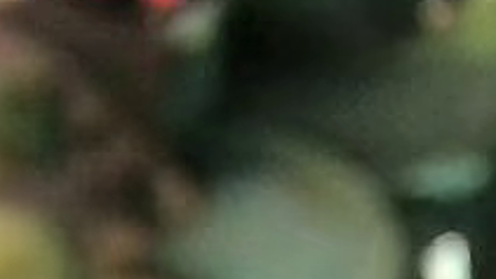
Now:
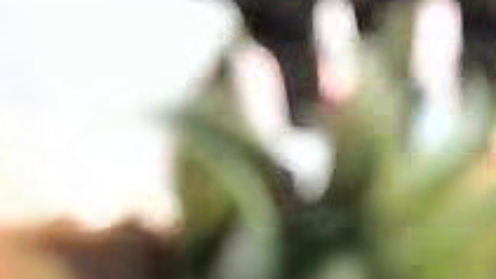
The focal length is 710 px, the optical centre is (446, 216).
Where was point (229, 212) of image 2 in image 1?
moved
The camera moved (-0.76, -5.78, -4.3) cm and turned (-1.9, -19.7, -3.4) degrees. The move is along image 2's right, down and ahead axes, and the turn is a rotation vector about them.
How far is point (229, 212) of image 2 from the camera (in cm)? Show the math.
Same point in image 1: it moved, so can't triangulate
Estimated depth ≈ 12.1 cm
